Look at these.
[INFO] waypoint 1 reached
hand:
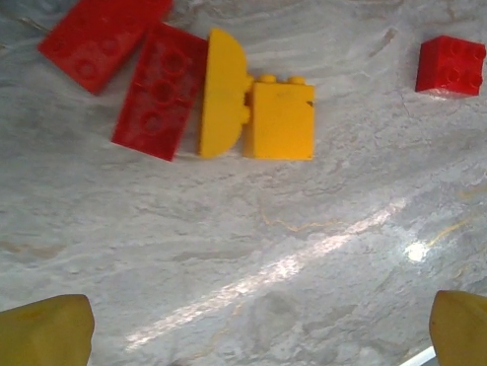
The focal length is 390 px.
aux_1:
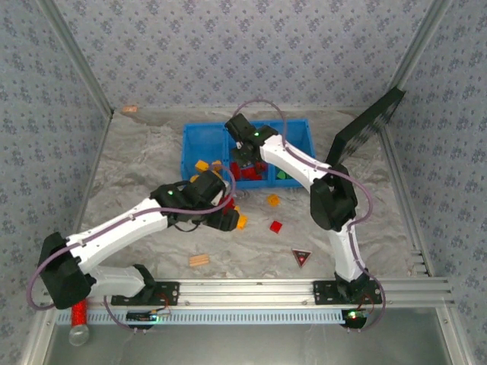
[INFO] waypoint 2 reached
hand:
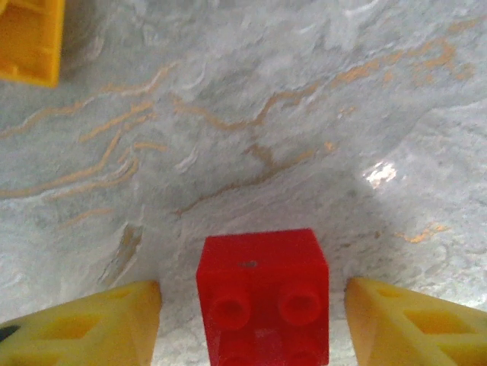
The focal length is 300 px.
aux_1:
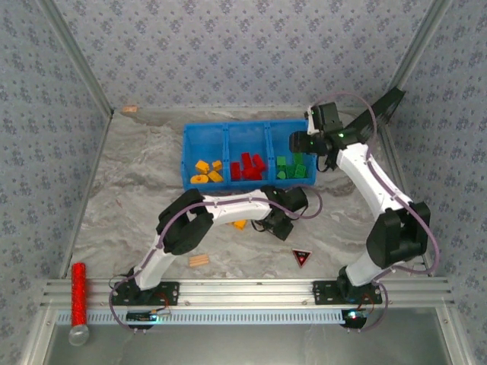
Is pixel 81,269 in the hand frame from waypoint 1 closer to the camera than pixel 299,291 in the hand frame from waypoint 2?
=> No
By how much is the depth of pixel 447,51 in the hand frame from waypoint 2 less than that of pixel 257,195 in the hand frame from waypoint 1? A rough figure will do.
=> 156 millimetres
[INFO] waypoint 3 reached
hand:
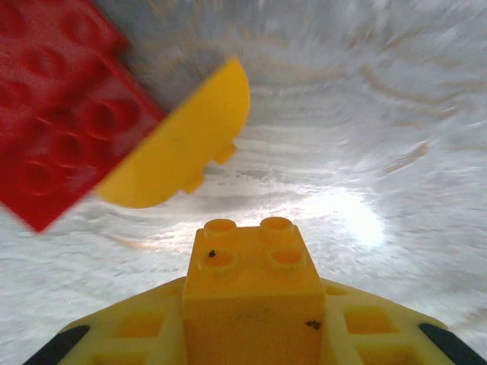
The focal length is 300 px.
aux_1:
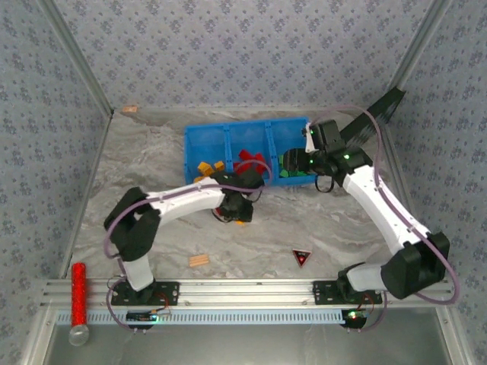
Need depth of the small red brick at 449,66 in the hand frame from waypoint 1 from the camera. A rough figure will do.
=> 223 millimetres
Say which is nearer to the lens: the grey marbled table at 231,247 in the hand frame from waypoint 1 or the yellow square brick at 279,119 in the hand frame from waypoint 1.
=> The yellow square brick
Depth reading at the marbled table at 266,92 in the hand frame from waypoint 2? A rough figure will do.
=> 76 millimetres
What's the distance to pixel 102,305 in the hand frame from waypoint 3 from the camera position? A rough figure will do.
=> 148 millimetres
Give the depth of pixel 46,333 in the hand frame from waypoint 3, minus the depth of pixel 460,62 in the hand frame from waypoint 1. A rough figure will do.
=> -74 millimetres
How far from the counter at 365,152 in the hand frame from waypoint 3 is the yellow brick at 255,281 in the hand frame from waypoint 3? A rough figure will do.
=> 99 millimetres
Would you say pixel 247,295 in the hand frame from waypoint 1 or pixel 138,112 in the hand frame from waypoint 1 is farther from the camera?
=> Pixel 247,295 in the hand frame from waypoint 1
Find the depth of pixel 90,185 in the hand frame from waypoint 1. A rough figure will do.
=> 212 millimetres
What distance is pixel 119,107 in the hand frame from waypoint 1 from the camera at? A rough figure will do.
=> 210 millimetres
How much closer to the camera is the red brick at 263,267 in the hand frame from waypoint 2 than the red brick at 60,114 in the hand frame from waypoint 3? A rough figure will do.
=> 31 millimetres
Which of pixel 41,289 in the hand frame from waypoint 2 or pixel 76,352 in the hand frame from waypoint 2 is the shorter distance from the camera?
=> Pixel 76,352 in the hand frame from waypoint 2
